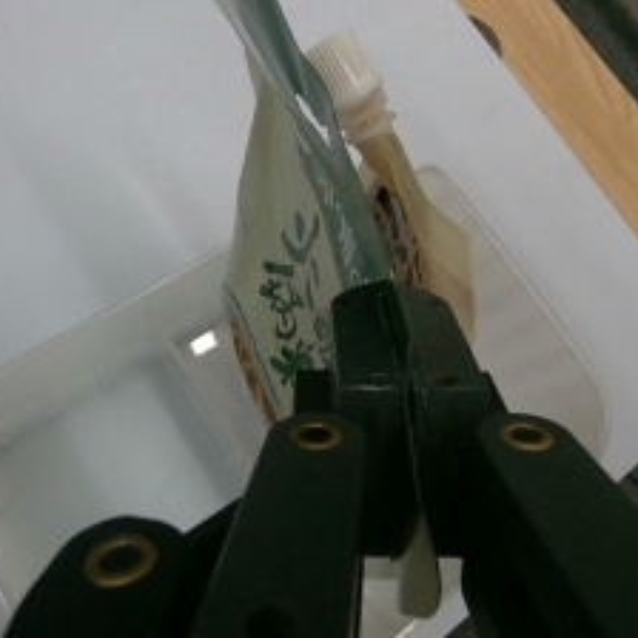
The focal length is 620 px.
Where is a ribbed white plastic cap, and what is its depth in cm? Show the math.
Position in the image: (340, 61)
Edge pixels: (328, 38), (360, 98)
Apparent size = sqrt((360 - 328)^2 + (98 - 38)^2) = 68 px
Physical size: about 1.8 cm
Distance = focal length * physical size / apparent size = 620 * 1.8 / 68 = 16.4 cm
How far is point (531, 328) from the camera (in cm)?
25.0
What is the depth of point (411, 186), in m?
0.155
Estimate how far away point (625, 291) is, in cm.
34.7
